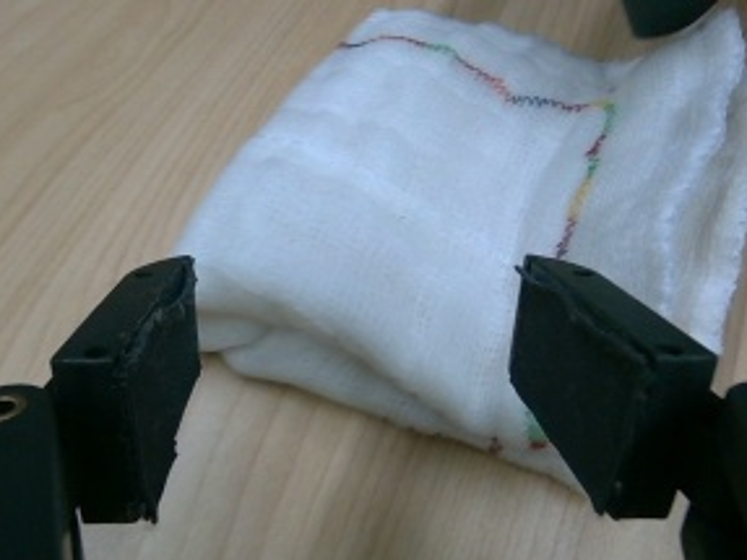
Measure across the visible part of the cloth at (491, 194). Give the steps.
Actual size ≈ 12.7 cm
Edges: (269, 120), (738, 276)
Size in pixels = √((738 − 269)² + (276 − 120)²) = 494 px
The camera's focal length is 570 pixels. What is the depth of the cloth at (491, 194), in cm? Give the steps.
Depth = focal length × actual size ÷ size in pixels = 570 × 12.7 ÷ 494 = 14.7 cm
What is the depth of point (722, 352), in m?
0.155
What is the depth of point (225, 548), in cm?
13.8
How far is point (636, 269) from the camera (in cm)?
13.0
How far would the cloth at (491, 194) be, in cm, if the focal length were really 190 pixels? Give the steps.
Depth = focal length × actual size ÷ size in pixels = 190 × 12.7 ÷ 494 = 4.9 cm
